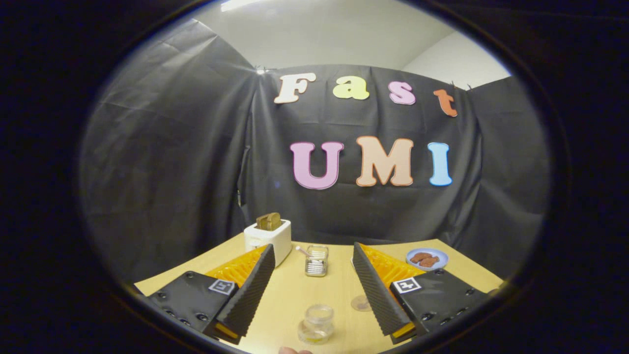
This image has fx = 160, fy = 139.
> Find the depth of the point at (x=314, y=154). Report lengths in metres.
0.884 metres
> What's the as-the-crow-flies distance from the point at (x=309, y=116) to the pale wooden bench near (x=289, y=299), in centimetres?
100.4 centimetres
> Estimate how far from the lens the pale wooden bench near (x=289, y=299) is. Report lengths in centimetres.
32.7 centimetres
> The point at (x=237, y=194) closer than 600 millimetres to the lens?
Nope
